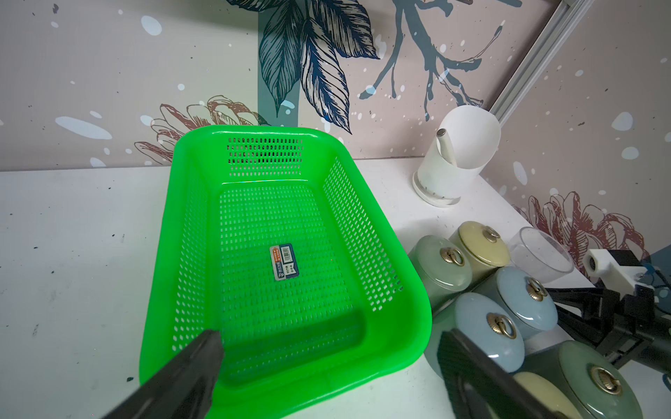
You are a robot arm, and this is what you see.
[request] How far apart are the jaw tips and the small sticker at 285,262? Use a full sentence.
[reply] Measured at the fingertips, my distance to the small sticker at 285,262 is 27 cm.
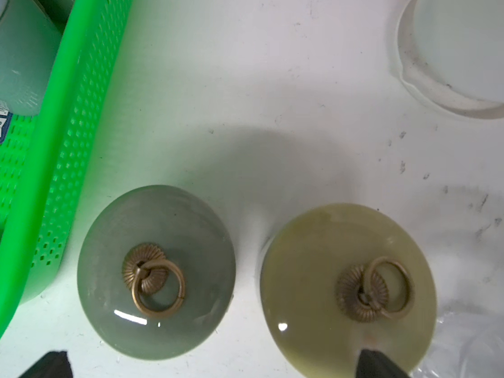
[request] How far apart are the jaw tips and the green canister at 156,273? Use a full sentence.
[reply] Measured at the fingertips, my distance to the green canister at 156,273 is 5 cm.
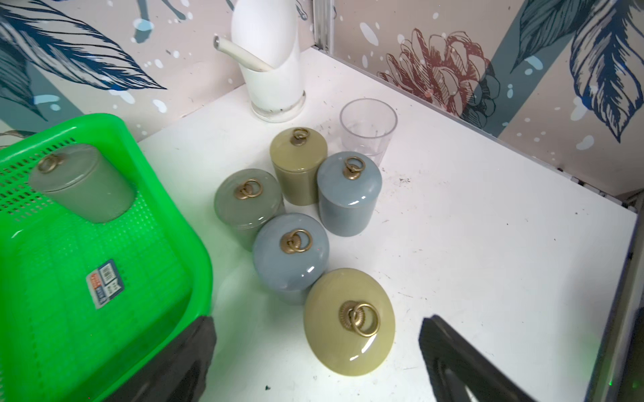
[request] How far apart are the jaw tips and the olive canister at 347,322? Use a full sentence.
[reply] Measured at the fingertips, my distance to the olive canister at 347,322 is 10 cm.
